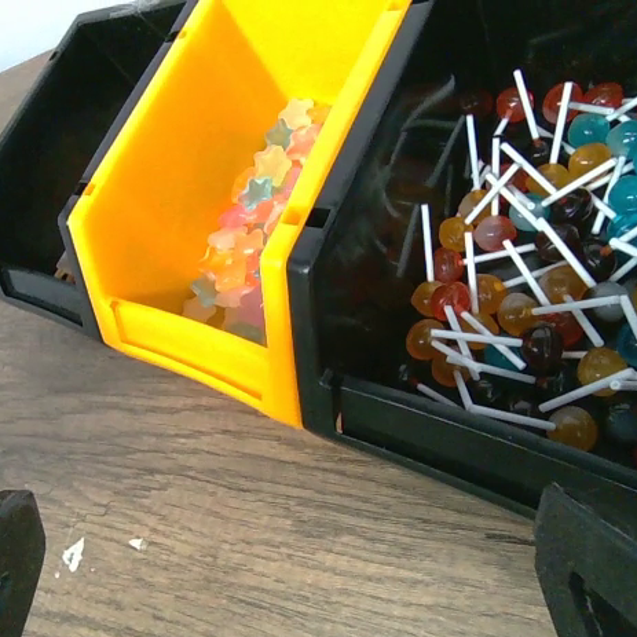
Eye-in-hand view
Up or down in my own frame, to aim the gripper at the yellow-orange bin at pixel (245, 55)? Up
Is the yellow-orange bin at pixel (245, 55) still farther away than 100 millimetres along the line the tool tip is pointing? yes
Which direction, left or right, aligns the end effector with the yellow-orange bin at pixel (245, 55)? Left!
